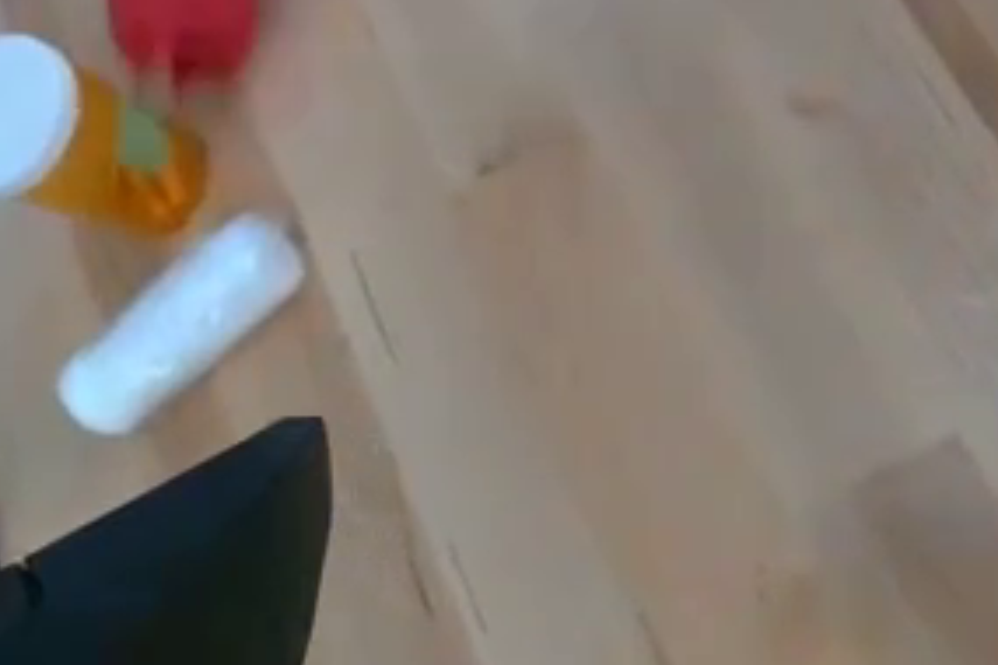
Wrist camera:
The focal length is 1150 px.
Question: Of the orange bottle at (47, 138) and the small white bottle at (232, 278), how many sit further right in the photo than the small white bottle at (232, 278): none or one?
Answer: none

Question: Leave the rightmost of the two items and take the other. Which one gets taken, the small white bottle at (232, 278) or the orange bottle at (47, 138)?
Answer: the orange bottle

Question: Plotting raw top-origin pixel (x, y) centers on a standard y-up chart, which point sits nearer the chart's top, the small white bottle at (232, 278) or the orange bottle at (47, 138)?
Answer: the small white bottle

